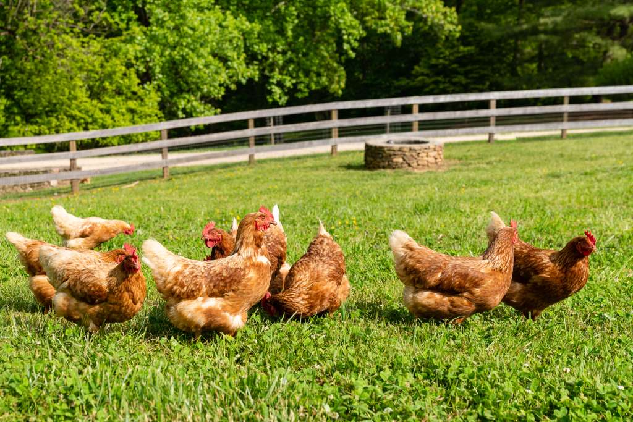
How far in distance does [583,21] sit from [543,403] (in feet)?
87.9

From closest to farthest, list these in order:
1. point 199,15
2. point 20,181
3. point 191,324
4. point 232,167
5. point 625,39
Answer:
point 191,324
point 20,181
point 232,167
point 199,15
point 625,39

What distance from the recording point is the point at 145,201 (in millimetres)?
10984

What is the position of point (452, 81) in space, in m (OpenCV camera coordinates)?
(7.17, -6.86, 31.73)

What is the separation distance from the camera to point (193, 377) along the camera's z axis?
12.7 ft

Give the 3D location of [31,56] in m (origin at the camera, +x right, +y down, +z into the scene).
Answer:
(-10.02, -5.43, 21.11)

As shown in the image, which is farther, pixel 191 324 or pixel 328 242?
pixel 328 242

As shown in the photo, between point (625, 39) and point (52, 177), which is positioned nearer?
point (52, 177)

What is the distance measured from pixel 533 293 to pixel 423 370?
1.44 meters

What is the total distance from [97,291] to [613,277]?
15.6 feet

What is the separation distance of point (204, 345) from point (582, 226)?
5186mm

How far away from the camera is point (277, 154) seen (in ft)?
70.6

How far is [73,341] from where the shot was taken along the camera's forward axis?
14.3 ft

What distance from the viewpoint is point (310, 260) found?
5.32 metres

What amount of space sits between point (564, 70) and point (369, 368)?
96.1ft

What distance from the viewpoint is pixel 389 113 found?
19.1m

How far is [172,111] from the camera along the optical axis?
88.1 feet

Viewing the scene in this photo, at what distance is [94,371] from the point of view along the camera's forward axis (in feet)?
12.6

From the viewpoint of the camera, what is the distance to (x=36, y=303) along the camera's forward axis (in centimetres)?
551

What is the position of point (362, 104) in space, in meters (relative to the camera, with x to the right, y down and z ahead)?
(1.45, -3.35, 18.95)

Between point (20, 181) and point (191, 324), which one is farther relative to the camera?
point (20, 181)

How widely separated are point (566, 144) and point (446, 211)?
11127 mm

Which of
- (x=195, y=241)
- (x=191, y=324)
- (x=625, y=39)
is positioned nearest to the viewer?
(x=191, y=324)
